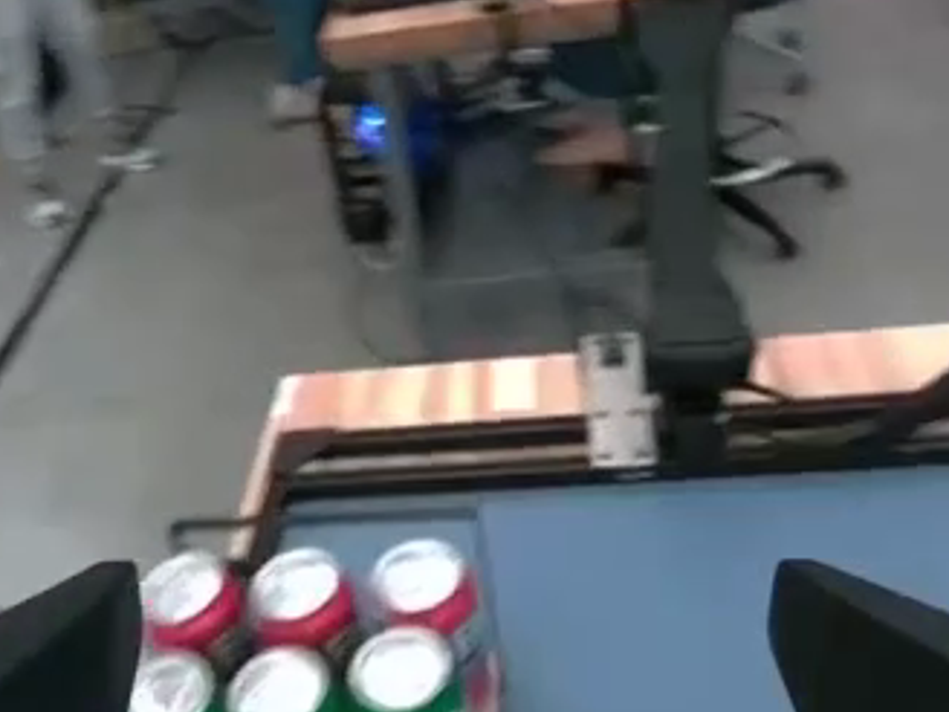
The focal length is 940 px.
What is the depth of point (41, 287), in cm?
294.7
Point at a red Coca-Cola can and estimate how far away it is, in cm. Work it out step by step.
Location: (423, 580)
Edge pixels: (385, 553), (487, 642)
Apparent size = sqrt((487 - 385)^2 + (642 - 553)^2) = 135 px
Actual size ≈ 8.4 cm
Distance from the camera = focal length * actual size / apparent size = 940 * 8.4 / 135 = 58.5 cm
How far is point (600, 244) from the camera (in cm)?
236.6
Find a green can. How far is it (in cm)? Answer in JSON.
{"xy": [287, 707], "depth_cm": 49.9}
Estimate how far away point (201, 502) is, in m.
2.05
